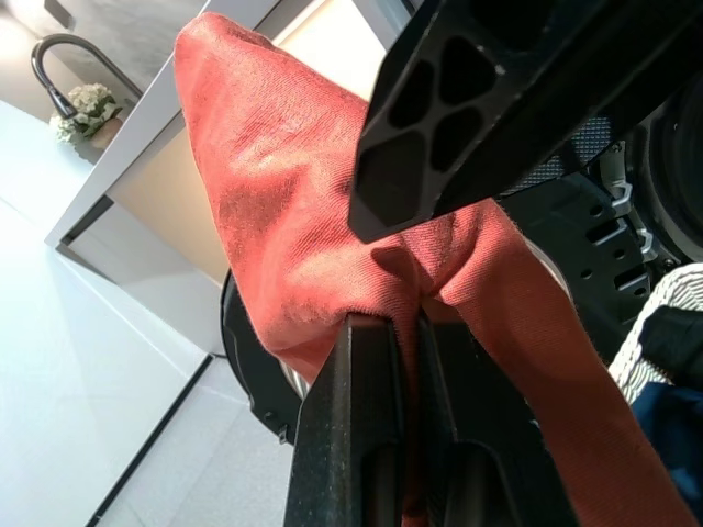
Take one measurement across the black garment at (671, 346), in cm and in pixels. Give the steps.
Actual size ~ 6.2 cm
Edges: (671, 307), (671, 379)
Size in pixels = 379 - 307 = 72 px
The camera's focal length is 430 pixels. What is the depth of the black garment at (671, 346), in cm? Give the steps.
Distance = focal length * actual size / size in pixels = 430 * 6.2 / 72 = 37.0 cm
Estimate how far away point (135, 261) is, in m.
1.210
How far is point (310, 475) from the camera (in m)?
0.063
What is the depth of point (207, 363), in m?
1.799
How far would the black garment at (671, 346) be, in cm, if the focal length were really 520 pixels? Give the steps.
Distance = focal length * actual size / size in pixels = 520 * 6.2 / 72 = 44.8 cm
